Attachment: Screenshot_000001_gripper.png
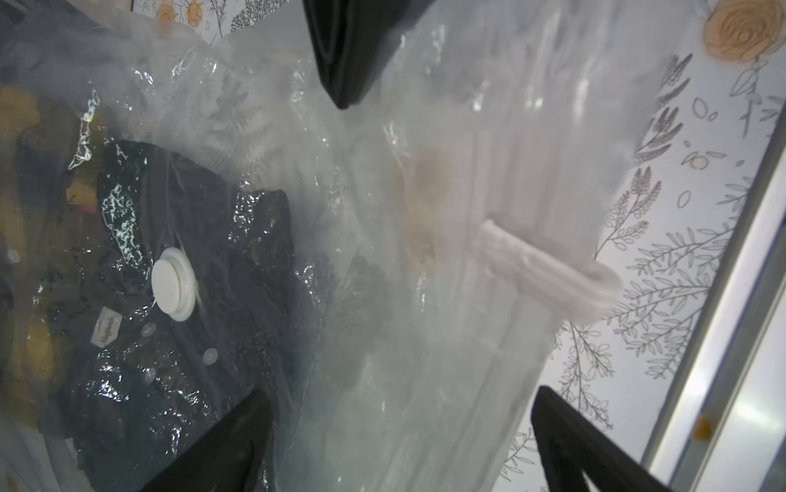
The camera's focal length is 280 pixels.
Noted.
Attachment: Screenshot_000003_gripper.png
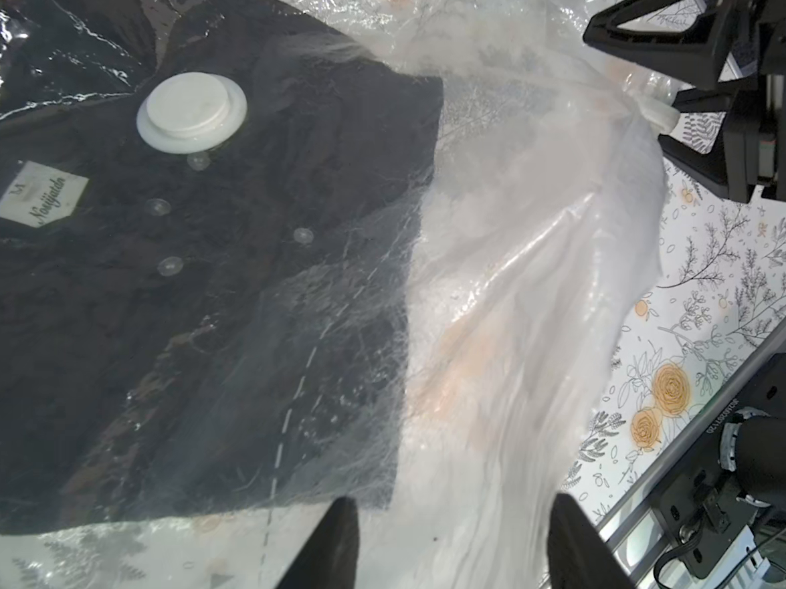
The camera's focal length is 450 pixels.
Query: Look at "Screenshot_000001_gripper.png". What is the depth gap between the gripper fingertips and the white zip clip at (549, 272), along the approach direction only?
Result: Around 64 mm to go.
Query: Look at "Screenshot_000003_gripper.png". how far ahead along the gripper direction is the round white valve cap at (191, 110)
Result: 200 mm from the fingertips.
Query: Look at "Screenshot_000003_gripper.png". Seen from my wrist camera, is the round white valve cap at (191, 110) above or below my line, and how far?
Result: Nudge it 44 mm up.
